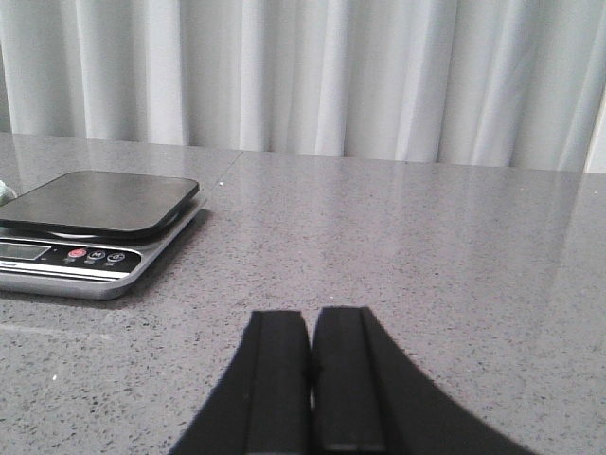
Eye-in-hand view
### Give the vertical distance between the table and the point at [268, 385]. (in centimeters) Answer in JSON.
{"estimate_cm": 12.1}

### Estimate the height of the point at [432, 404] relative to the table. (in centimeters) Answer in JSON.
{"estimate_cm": 12.5}

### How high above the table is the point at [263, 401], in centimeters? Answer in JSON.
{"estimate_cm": 12.1}

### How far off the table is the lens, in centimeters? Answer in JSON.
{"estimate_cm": 17.6}

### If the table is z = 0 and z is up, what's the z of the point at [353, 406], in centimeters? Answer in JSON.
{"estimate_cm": 12.1}

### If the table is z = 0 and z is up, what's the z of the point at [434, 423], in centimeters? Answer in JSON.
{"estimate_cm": 12.6}

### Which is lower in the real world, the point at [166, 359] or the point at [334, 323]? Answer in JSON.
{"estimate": "point at [166, 359]"}

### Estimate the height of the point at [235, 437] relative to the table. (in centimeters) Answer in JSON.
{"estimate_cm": 12.3}

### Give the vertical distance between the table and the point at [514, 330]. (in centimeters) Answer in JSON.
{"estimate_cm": 0.0}

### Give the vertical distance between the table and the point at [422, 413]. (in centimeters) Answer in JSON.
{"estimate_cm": 12.6}

